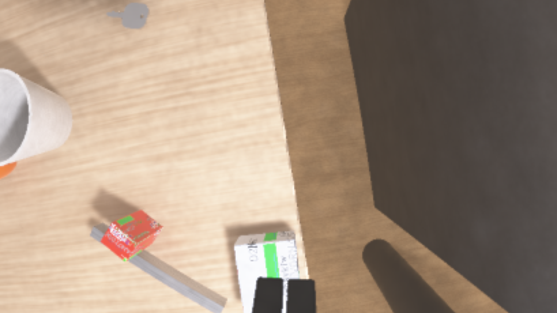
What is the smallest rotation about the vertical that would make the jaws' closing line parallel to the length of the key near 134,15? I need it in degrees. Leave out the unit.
8
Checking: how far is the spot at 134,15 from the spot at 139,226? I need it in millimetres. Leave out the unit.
208
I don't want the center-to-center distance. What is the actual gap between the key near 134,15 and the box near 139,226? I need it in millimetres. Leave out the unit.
180
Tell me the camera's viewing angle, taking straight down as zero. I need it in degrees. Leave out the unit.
3
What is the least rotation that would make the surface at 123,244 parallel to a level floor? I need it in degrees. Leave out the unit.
1
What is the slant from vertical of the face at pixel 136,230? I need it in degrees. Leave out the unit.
0
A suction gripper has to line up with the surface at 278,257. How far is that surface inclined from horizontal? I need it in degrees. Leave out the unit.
0
